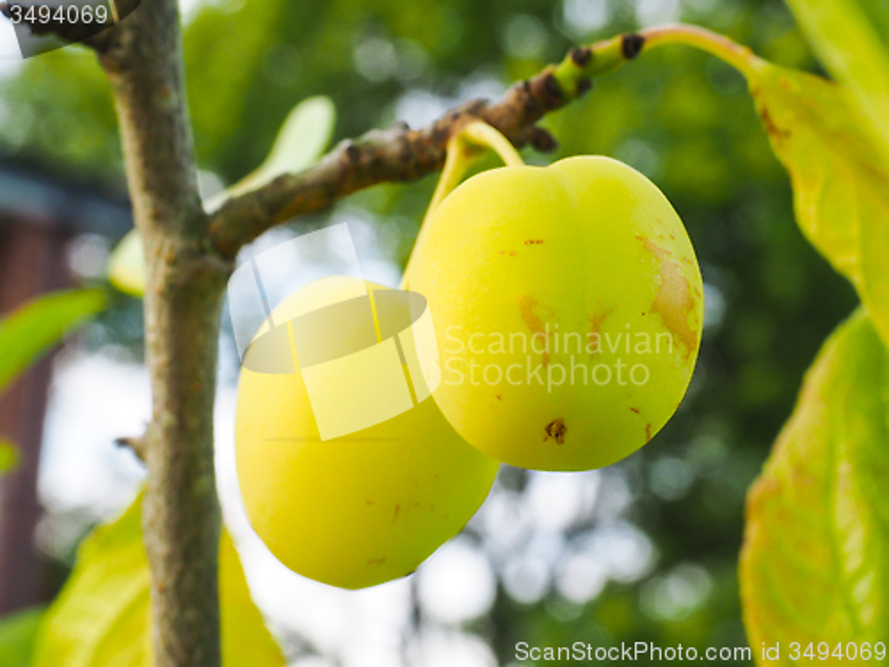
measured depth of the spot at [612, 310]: 5.2 inches
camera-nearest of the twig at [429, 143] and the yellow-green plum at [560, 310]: the yellow-green plum
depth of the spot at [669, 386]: 5.3 inches
